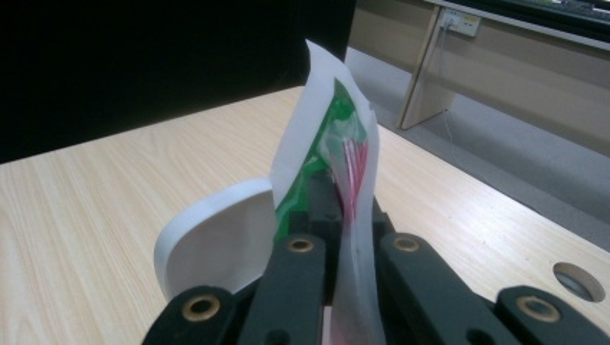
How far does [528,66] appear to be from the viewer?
4.680 ft

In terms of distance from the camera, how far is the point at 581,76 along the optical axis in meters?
1.314

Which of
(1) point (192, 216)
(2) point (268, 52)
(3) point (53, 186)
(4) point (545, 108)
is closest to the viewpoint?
(1) point (192, 216)

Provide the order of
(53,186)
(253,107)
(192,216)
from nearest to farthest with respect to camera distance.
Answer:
1. (192,216)
2. (53,186)
3. (253,107)

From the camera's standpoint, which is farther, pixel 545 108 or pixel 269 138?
pixel 545 108

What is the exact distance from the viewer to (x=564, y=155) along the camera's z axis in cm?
203.8

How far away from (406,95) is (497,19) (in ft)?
1.999

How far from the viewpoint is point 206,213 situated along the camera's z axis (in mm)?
126

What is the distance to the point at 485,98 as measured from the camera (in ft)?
5.345

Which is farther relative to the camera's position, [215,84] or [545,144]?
[545,144]

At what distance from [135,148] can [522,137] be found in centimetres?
247.5

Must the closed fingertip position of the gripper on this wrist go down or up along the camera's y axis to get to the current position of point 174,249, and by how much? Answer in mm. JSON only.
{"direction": "down", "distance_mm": 23}

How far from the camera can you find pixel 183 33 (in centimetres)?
83.3

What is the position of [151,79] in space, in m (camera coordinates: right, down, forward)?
(-0.405, -0.246, 0.826)

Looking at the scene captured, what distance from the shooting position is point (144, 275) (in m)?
0.297

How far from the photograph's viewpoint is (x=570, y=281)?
0.350 metres

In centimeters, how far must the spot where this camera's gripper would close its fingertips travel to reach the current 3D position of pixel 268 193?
4.1

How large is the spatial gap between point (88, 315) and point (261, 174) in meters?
0.240

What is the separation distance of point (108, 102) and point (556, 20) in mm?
1555

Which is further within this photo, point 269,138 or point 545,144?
point 545,144

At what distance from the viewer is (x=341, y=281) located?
79 mm

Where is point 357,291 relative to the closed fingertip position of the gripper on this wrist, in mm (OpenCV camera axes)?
(4, 21, -39)

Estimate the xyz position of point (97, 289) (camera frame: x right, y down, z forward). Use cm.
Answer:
(-18.8, 10.6, 28.1)

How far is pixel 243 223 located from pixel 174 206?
10.12 inches

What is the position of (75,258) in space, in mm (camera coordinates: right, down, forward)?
(-224, 84, 304)

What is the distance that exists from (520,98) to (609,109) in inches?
12.77

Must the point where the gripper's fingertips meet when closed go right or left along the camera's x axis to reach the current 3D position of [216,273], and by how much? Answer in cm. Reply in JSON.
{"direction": "left", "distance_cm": 5.2}
